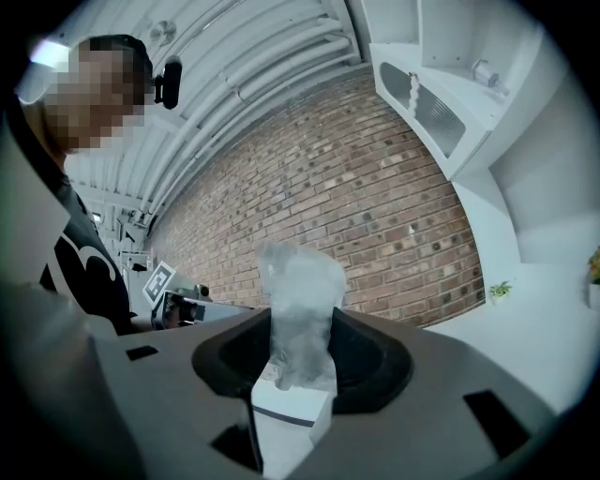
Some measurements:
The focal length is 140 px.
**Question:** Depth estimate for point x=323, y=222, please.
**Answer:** 0.727 m.

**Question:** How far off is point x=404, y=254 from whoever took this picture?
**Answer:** 0.550 m.

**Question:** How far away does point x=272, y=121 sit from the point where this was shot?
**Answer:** 1.013 m.

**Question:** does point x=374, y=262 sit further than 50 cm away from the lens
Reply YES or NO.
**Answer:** YES.

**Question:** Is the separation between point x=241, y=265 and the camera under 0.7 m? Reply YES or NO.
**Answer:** NO.

